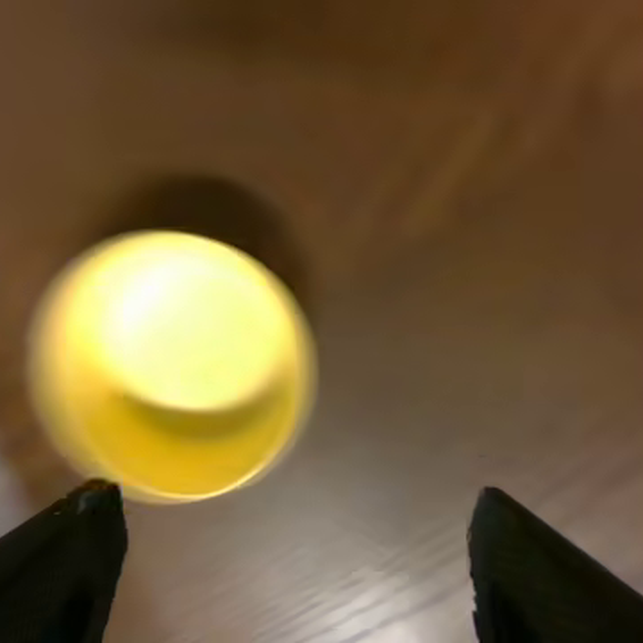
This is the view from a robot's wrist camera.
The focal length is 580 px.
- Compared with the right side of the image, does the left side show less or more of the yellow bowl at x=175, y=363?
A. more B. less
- A
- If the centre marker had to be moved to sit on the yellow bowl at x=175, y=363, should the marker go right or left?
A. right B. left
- B
